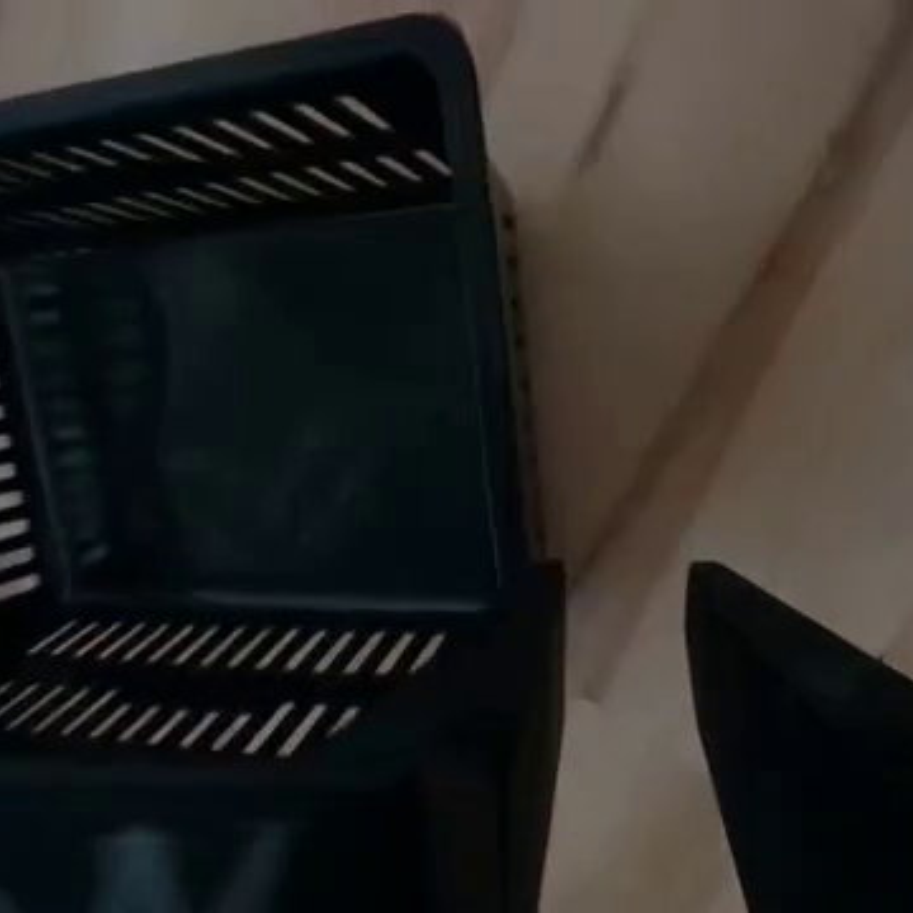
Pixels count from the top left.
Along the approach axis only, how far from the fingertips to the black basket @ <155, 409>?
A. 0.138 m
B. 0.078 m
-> B. 0.078 m
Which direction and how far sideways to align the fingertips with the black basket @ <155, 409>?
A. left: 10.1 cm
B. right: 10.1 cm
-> A. left: 10.1 cm
